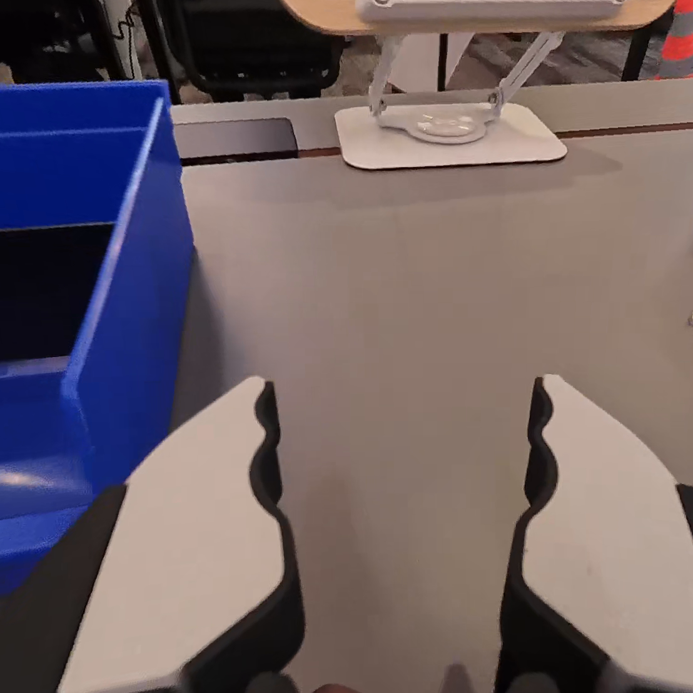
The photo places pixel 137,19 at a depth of 2540 mm.
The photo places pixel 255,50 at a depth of 1769 mm.
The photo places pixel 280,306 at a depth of 346 mm.
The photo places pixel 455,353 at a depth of 300 mm.
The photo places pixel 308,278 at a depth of 372 mm.
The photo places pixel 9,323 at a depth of 290 mm.
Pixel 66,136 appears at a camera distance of 367 mm.
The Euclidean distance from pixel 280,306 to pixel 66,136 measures 169 mm.
